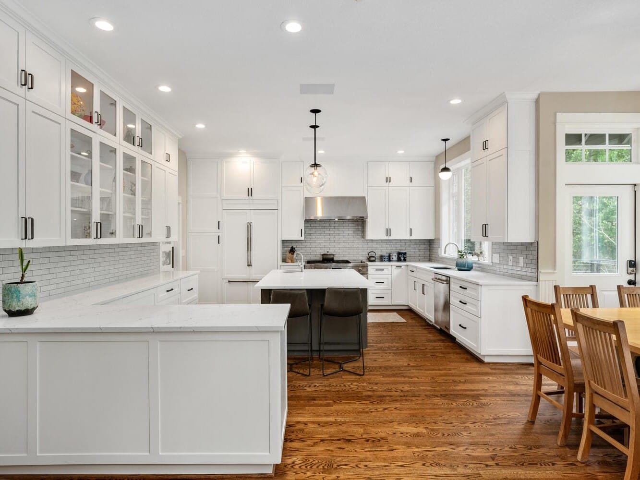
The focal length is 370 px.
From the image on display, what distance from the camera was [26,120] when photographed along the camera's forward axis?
237cm

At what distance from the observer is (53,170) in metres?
2.62

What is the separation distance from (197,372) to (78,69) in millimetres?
2603

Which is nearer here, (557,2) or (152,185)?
(557,2)

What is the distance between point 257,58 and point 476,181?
2.97 metres

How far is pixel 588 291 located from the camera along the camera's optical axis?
315 centimetres

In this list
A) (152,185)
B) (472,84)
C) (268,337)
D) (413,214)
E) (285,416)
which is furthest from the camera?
(413,214)

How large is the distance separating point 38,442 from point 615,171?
5220mm

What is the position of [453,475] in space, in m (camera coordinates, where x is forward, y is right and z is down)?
(2.12, 0.77, 1.36)

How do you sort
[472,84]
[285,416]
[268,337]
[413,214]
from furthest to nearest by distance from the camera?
[413,214]
[472,84]
[285,416]
[268,337]

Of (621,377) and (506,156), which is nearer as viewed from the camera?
(621,377)

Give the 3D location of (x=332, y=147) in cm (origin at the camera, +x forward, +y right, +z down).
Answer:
(601, 20, -152)

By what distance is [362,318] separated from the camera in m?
4.22

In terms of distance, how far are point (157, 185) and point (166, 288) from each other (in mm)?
1280

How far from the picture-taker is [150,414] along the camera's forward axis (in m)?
2.05

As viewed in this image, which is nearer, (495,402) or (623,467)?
(623,467)

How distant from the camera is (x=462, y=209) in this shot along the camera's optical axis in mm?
6004

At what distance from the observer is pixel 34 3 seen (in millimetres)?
2281

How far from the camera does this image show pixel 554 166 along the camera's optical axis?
376cm

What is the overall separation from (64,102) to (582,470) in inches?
167

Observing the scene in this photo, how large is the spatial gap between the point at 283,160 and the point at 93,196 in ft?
12.8

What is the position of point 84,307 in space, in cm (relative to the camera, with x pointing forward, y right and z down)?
(254, -162, 46)

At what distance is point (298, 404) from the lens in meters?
3.03
